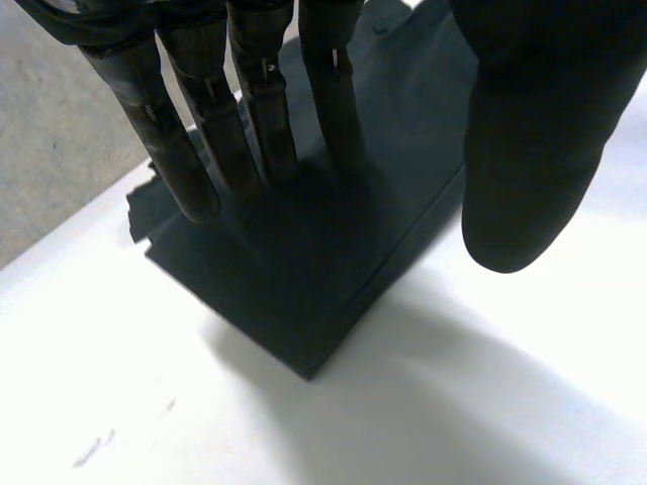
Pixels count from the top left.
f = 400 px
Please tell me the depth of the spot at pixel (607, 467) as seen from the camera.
~12.4 centimeters
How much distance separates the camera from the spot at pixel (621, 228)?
~18.4 centimeters
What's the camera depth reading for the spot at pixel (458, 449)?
~13.9 centimeters
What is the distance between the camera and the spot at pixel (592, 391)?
~14.0 centimeters
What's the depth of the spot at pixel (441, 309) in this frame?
~18.3 centimeters
